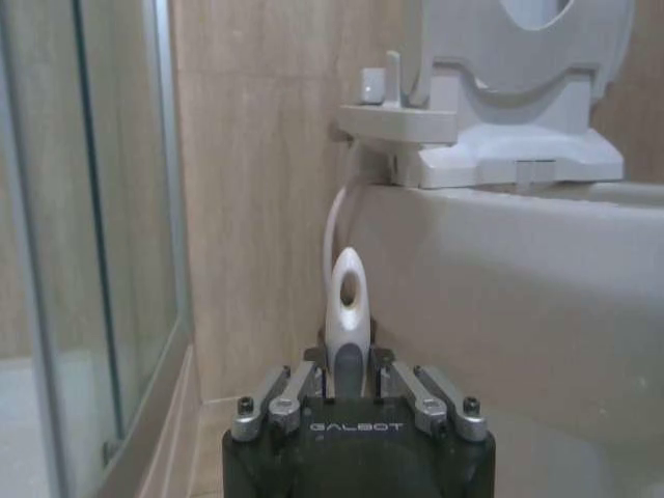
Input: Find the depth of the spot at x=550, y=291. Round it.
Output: approximately 33 centimeters
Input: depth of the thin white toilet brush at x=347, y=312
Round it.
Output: approximately 19 centimeters
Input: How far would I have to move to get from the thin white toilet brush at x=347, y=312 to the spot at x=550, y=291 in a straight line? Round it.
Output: approximately 25 centimeters
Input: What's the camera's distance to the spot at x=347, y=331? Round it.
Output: approximately 19 centimeters
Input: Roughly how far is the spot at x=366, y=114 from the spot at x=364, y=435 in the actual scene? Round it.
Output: approximately 40 centimeters
